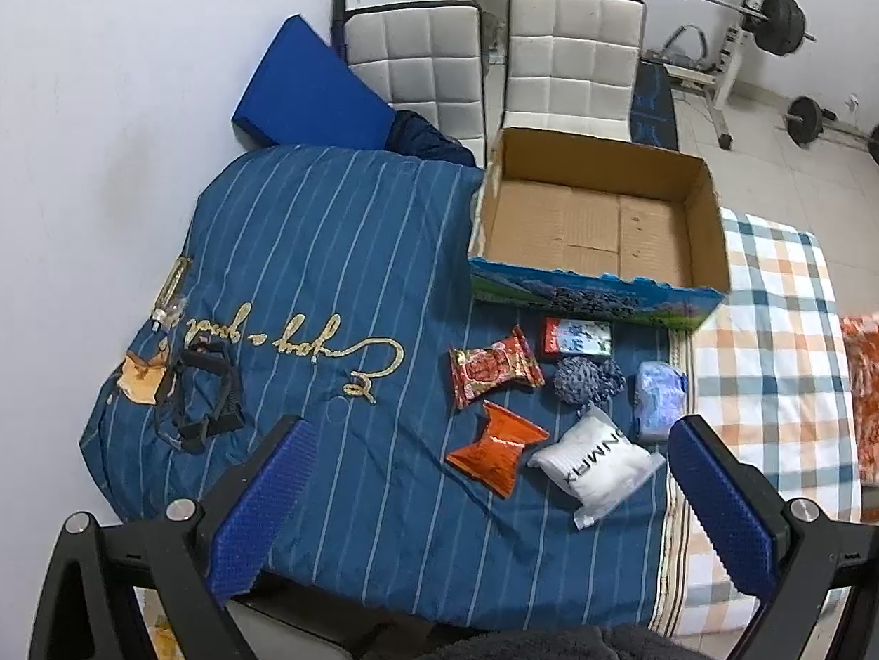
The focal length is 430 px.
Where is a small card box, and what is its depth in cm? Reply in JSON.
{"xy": [576, 339], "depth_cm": 54.6}
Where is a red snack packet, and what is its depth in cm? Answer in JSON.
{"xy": [494, 366], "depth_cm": 52.8}
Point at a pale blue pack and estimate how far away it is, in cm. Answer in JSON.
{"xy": [658, 396], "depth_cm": 49.4}
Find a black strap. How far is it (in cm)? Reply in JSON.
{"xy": [205, 396], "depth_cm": 50.8}
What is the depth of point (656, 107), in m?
1.69
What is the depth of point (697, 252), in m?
0.61
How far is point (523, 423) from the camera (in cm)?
50.2
